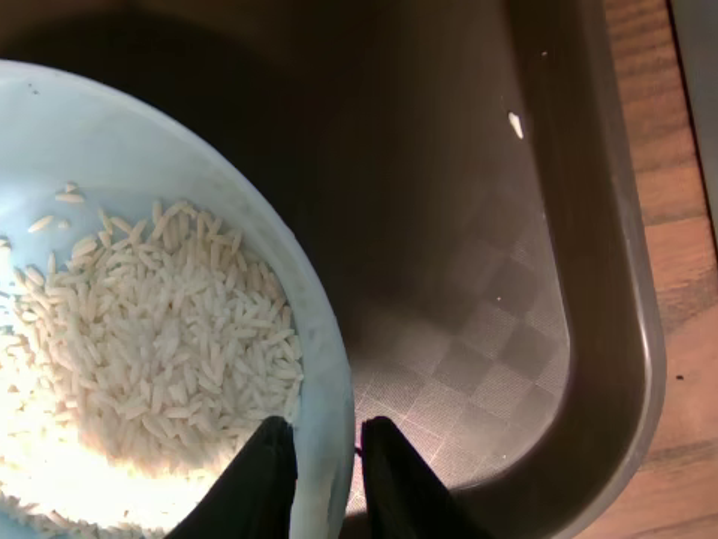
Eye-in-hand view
Q: Depth difference? the spot at (x=531, y=105) vs. the spot at (x=202, y=512). Measure in centimeters. A rough figure will do.
A: 6 centimeters
Q: Could you estimate how far the spot at (x=78, y=464) is from the camera, in centimeters? A rough figure will do.
A: 11 centimeters
Q: What's the depth to the spot at (x=506, y=315), in centimeters? A rough figure will do.
A: 13 centimeters
Q: What's the camera's distance to the spot at (x=567, y=482), in centimeters? A rough figure will do.
A: 13 centimeters
